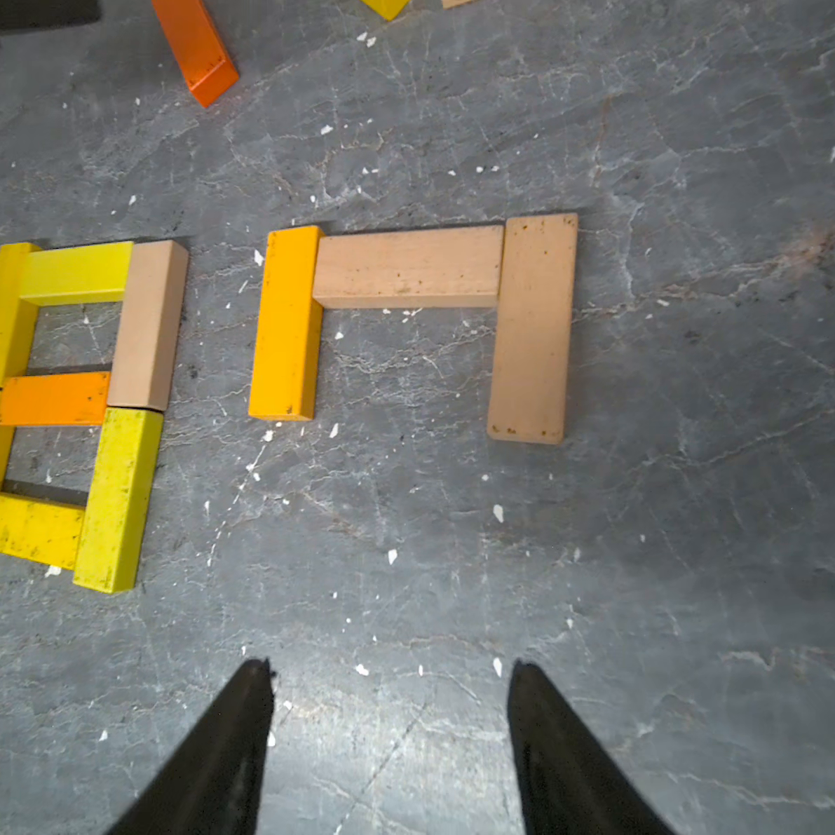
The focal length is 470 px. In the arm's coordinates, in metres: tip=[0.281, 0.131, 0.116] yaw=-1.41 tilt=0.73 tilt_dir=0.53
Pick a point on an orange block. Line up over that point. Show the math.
Orange block: pixel (63, 398)
Spot straight below the gripper: (480, 601)
Error right in the image ≈ -0.238 m
Error up in the image ≈ 0.095 m
Image right, in the arm's axes = (cos(yaw), sin(yaw)) = (cos(-1.41), sin(-1.41)) = (0.160, -0.987)
Image up, in the arm's axes = (-sin(yaw), cos(yaw)) = (0.987, 0.160)
Move = error right · image right + error up · image up = -0.238 · (0.160, -0.987) + 0.095 · (0.987, 0.160) = (0.056, 0.250) m
Target = tip + move = (0.281, 0.131) + (0.056, 0.250) = (0.337, 0.381) m
Distance to move = √(0.056² + 0.250²) = 0.256 m
Lined up already (within 0.02 m)? 0.256 ≥ 0.02, so no
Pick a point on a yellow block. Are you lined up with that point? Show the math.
Yellow block: pixel (292, 313)
Spot straight below the gripper: (480, 601)
Error right in the image ≈ -0.086 m
Error up in the image ≈ 0.124 m
Image right, in the arm's axes = (cos(yaw), sin(yaw)) = (cos(-1.41), sin(-1.41)) = (0.160, -0.987)
Image up, in the arm's axes = (-sin(yaw), cos(yaw)) = (0.987, 0.160)
Move = error right · image right + error up · image up = -0.086 · (0.160, -0.987) + 0.124 · (0.987, 0.160) = (0.109, 0.105) m
Target = tip + move = (0.281, 0.131) + (0.109, 0.105) = (0.390, 0.236) m
Distance to move = √(0.109² + 0.105²) = 0.151 m
Lined up (within 0.02 m)? 0.151 ≥ 0.02, so no
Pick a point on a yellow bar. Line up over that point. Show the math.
Yellow bar: pixel (72, 275)
Spot straight below the gripper: (480, 601)
Error right in the image ≈ -0.241 m
Error up in the image ≈ 0.168 m
Image right, in the arm's axes = (cos(yaw), sin(yaw)) = (cos(-1.41), sin(-1.41)) = (0.160, -0.987)
Image up, in the arm's axes = (-sin(yaw), cos(yaw)) = (0.987, 0.160)
Move = error right · image right + error up · image up = -0.241 · (0.160, -0.987) + 0.168 · (0.987, 0.160) = (0.127, 0.265) m
Target = tip + move = (0.281, 0.131) + (0.127, 0.265) = (0.408, 0.396) m
Distance to move = √(0.127² + 0.265²) = 0.294 m
Lined up already (within 0.02 m)? 0.294 ≥ 0.02, so no
